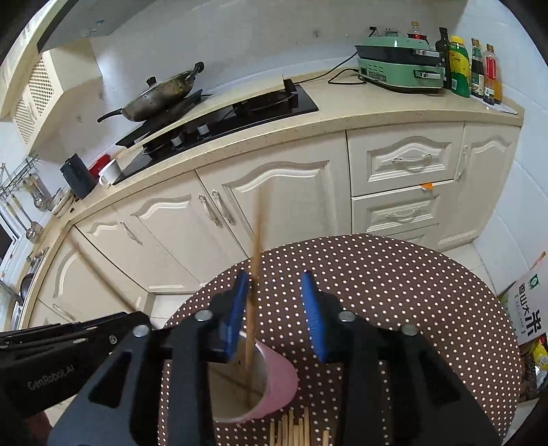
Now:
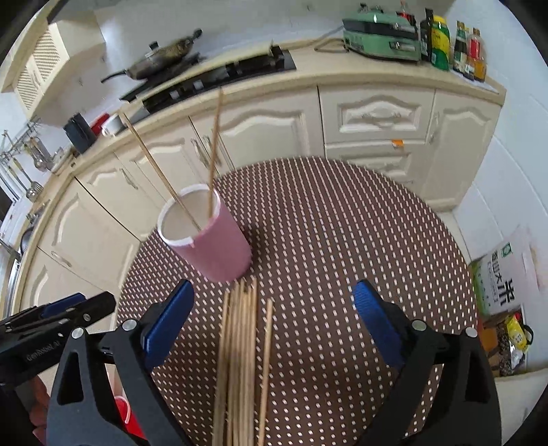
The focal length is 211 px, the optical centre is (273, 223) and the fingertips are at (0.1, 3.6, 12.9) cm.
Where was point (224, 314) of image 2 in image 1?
[271, 443]
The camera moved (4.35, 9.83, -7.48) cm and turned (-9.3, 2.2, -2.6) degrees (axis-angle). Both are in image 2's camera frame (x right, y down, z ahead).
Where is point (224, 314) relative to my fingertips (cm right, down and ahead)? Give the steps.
Same point in image 1: (271, 443)
Lens distortion: too large to triangulate
Depth: about 24.3 cm
Right of the camera: about -6.2 cm
Down from the camera: about 11.3 cm
From the fingertips = (right, down, depth) - fingertips = (-6.2, 11.3, 24.3) - (0.1, 3.6, 12.9) = (-6.3, 7.7, 11.4) cm
Between the fingers? no
